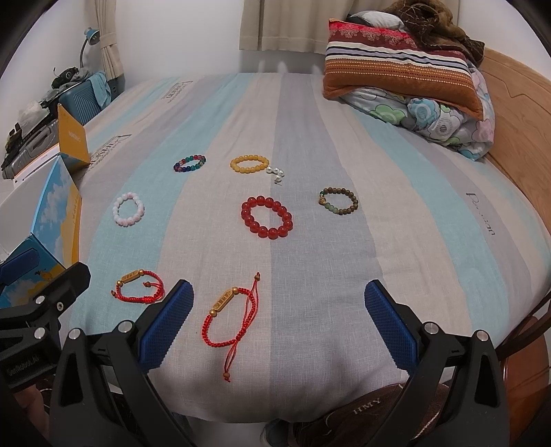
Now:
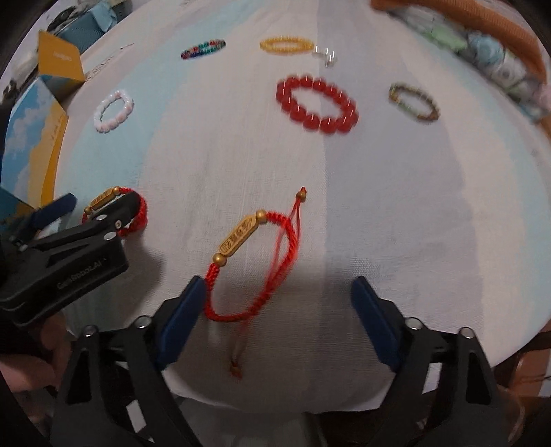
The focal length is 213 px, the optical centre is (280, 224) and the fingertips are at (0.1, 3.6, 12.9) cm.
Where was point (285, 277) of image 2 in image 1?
[251, 321]
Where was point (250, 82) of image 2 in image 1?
[224, 200]
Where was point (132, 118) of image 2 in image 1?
[144, 219]
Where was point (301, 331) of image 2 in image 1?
[262, 349]
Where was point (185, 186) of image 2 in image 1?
[190, 273]
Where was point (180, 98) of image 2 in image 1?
[178, 209]
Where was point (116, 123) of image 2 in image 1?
[133, 222]
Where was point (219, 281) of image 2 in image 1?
[212, 325]
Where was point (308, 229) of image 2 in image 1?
[261, 296]
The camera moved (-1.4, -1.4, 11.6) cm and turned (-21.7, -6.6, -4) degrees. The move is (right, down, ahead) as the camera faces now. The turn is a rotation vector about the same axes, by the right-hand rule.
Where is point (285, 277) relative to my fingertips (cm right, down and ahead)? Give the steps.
In image 1: (251, 321)
Lens distortion: too large to triangulate
Depth by eye: about 12.7 cm
Right of the camera = (x - centre x) * depth / focal length = (285 - 280) * 12.7 / 213 = 0.3 cm
Down from the camera = (y - centre y) * depth / focal length = (277 - 224) * 12.7 / 213 = 3.2 cm
From the fingertips = (right, down, depth) - fingertips = (0.3, 3.2, 12.7) - (0.1, 3.6, 12.9) = (0.2, -0.4, -0.2) cm
Between the fingers? yes
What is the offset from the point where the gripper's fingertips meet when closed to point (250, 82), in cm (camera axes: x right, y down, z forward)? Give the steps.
In image 1: (224, 200)
Lens distortion: too large to triangulate
Depth by eye: about 18.5 cm
Right of the camera: about -3.2 cm
Down from the camera: about -14.9 cm
From the fingertips = (right, down, depth) - fingertips = (-3.2, -14.9, 18.5) - (0.1, 3.6, 12.9) = (-3.3, -18.5, 5.6) cm
Between the fingers? no
